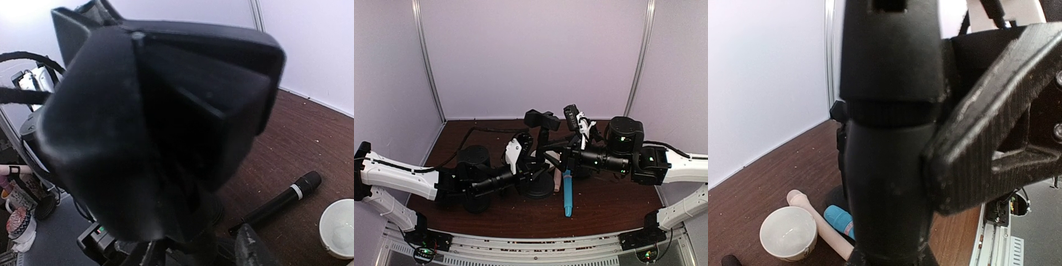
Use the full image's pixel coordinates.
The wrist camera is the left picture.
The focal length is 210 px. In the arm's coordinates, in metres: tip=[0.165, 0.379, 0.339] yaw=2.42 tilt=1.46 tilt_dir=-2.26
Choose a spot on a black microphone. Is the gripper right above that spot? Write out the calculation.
Black microphone: pixel (277, 204)
Going straight down, the gripper lands at: (218, 261)
Gap right in the picture ≈ 0.084 m
Gap up in the picture ≈ 0.202 m
Picture right, in the arm's axes = (cos(yaw), sin(yaw)) = (cos(2.42), sin(2.42)) = (-0.751, 0.661)
Picture up, in the arm's axes = (-sin(yaw), cos(yaw)) = (-0.661, -0.751)
Move = gap right · picture right + gap up · picture up = 0.084 · (-0.751, 0.661) + 0.202 · (-0.661, -0.751) = (-0.197, -0.096) m
Target = tip + move = (0.165, 0.379) + (-0.197, -0.096) = (-0.032, 0.283) m
Length of the move = √((-0.197)² + (-0.096)²) = 0.219 m
Lined up (within 0.02 m)? 0.219 ≥ 0.02, so no
